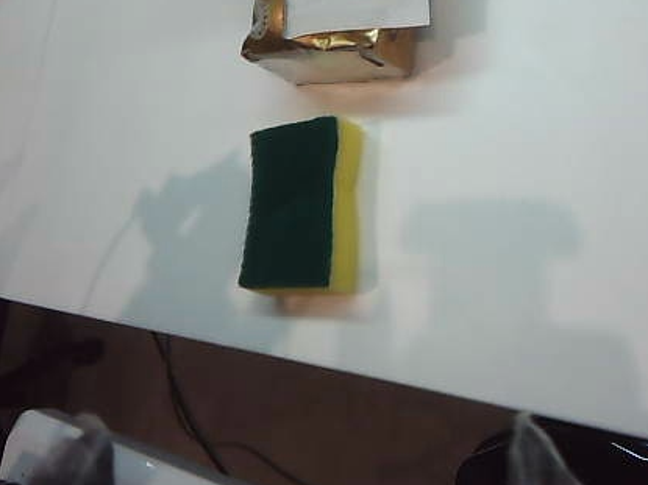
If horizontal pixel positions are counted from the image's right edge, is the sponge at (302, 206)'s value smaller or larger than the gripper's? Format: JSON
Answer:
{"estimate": "larger"}
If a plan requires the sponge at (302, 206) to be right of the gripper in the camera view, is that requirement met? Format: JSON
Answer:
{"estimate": "no"}
